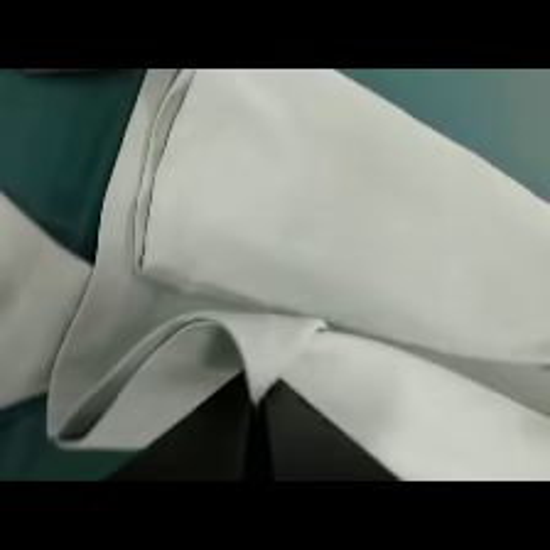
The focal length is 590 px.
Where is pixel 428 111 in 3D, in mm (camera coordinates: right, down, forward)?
(102, -102, 348)

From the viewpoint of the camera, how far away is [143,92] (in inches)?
10.42

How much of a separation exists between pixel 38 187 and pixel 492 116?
0.283 meters

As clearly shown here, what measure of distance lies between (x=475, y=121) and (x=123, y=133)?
22.5 centimetres

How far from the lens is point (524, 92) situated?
1.295 feet

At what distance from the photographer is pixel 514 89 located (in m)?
0.390

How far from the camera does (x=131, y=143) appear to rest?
26.1 cm

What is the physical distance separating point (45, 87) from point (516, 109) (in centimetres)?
29.9

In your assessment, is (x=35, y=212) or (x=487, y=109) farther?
(x=487, y=109)

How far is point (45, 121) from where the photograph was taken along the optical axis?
0.245 meters

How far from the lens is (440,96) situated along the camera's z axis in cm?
35.4

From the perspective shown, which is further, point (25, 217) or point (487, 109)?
point (487, 109)

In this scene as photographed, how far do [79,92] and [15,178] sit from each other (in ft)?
0.154

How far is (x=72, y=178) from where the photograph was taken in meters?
0.249

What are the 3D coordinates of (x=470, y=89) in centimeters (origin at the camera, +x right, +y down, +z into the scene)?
(13.3, -12.2, 36.8)

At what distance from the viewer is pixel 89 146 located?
25.3 centimetres

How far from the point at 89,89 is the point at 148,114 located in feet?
0.089

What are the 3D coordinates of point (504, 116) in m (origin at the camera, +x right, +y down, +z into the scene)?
(0.161, -0.109, 0.383)

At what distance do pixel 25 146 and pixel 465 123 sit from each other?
258mm

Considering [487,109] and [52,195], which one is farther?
[487,109]

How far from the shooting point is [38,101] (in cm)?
24.3
